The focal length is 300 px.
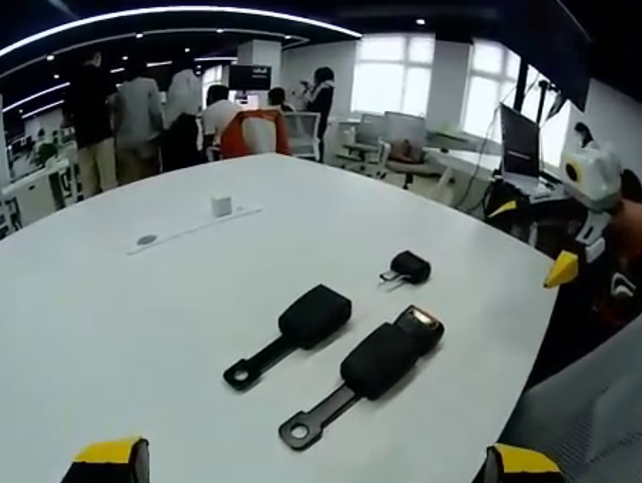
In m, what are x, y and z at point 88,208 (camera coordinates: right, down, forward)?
(-0.637, -0.128, 0.659)

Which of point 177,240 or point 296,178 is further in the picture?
point 296,178

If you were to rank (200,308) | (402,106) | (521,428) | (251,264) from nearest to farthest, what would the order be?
(521,428) → (200,308) → (251,264) → (402,106)

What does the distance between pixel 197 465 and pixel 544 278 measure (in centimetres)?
66.0

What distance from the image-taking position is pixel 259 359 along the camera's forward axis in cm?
27.3

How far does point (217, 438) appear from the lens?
0.641ft

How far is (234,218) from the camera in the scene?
1.925 ft

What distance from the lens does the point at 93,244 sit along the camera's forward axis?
47.9cm

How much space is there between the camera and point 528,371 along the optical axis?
278 mm

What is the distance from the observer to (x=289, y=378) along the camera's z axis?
10.25 inches

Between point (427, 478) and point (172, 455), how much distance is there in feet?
0.686

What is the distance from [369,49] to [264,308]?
5.774 m

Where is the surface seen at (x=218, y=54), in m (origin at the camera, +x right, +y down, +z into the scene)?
(-2.052, -4.080, 5.264)

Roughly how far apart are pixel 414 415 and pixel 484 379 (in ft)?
0.337

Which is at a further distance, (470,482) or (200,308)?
(200,308)

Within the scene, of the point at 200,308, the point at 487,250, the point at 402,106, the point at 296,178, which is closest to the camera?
the point at 200,308

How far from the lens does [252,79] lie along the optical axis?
3.658 m

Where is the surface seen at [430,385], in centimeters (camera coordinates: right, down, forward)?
(11.2, 13.9, 26.2)

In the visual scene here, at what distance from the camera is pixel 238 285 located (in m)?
0.387

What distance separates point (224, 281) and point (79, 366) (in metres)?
0.224

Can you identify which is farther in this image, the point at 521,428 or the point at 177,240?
the point at 177,240

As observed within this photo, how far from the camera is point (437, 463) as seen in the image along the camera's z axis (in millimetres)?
185

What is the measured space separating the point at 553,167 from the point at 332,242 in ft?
13.493
